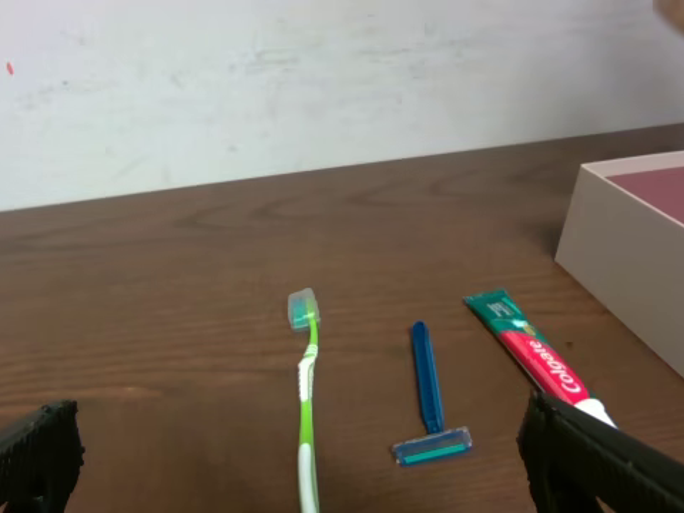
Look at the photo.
side offset the green toothbrush seen at (302, 299):
Right 0.01 m.
measured fingertip distance to the toothpaste tube seen at (492, 305):
0.30 m.
TCP to the green toothbrush seen at (302, 299) along tool axis:
0.25 m.
